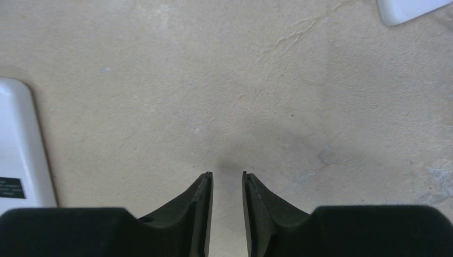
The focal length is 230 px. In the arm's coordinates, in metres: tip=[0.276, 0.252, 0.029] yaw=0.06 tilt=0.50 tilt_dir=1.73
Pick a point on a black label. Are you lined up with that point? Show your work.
Black label: at (12, 191)
Where the gripper would land: (229, 161)
Error right in the picture ≈ -0.150 m
Error up in the picture ≈ -0.018 m
Picture right, in the arm's axes = (cos(yaw), sin(yaw)) = (cos(0.06), sin(0.06)) = (0.998, 0.060)
Picture up, in the arm's axes = (-sin(yaw), cos(yaw)) = (-0.060, 0.998)
Move = error right * picture right + error up * picture up = -0.150 * (0.998, 0.060) + (-0.018) * (-0.060, 0.998) = (-0.149, -0.027) m
New position = tip + move = (0.276, 0.252) + (-0.149, -0.027) = (0.127, 0.225) m
Length of the move = sqrt((-0.149)^2 + (-0.027)^2) = 0.151 m
Lined up (within 0.02 m)? 0.151 >= 0.02, so no
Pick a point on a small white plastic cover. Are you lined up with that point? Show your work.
Small white plastic cover: at (400, 10)
Where the gripper would land: (229, 161)
Error right in the picture ≈ 0.095 m
Error up in the picture ≈ 0.094 m
Picture right, in the arm's axes = (cos(yaw), sin(yaw)) = (cos(0.06), sin(0.06)) = (0.998, 0.060)
Picture up, in the arm's axes = (-sin(yaw), cos(yaw)) = (-0.060, 0.998)
Move = error right * picture right + error up * picture up = 0.095 * (0.998, 0.060) + 0.094 * (-0.060, 0.998) = (0.089, 0.100) m
New position = tip + move = (0.276, 0.252) + (0.089, 0.100) = (0.365, 0.352) m
Length of the move = sqrt(0.089^2 + 0.100^2) = 0.134 m
Lined up (within 0.02 m)? 0.134 >= 0.02, so no
